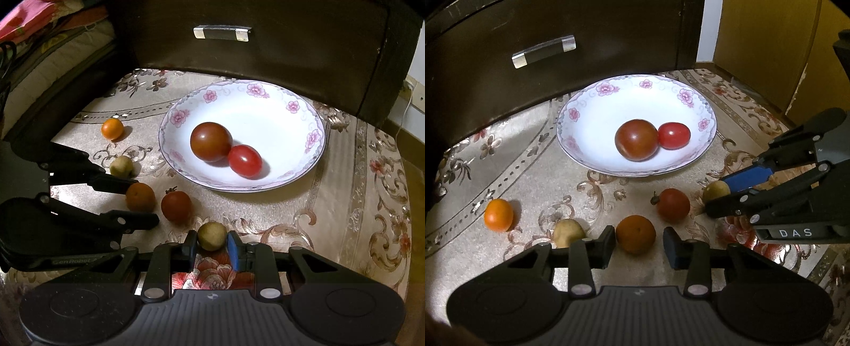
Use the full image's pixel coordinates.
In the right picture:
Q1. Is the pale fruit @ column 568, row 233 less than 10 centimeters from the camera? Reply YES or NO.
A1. NO

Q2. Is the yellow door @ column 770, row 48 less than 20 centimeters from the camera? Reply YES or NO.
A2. NO

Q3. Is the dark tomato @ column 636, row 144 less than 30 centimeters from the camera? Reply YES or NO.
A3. YES

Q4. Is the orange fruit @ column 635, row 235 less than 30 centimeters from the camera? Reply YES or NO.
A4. YES

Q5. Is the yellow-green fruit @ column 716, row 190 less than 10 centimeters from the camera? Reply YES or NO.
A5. NO

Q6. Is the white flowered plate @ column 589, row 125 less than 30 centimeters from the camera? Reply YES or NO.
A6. YES

